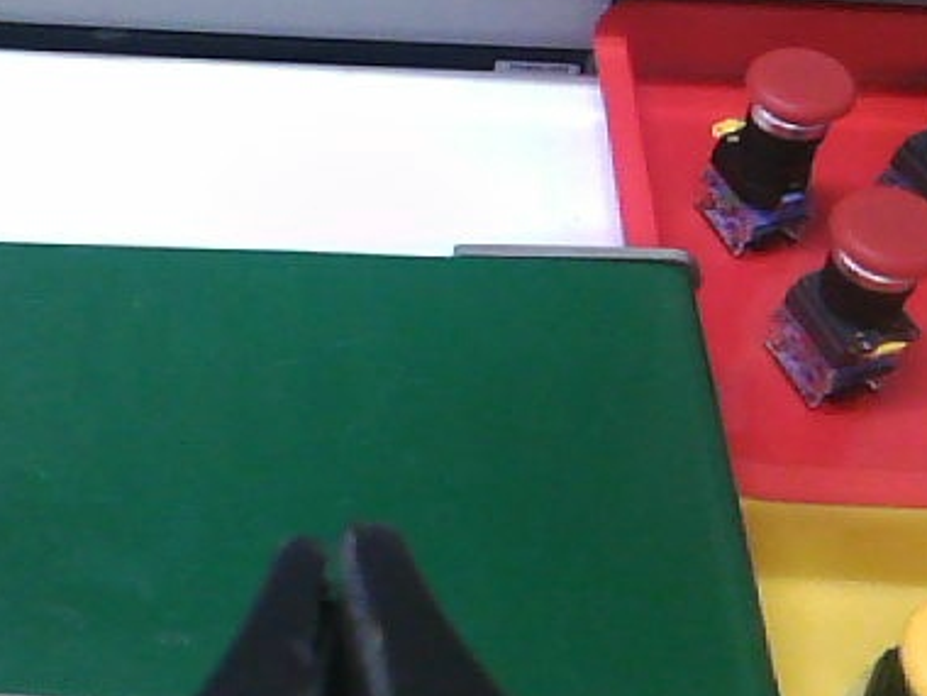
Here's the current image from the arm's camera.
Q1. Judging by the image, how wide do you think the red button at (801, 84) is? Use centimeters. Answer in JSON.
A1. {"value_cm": 3.7}

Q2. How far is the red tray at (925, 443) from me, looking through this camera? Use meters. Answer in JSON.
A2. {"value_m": 0.426}

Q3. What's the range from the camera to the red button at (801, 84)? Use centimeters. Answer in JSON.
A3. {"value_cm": 43.4}

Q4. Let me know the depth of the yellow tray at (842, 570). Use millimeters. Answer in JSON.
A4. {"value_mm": 391}

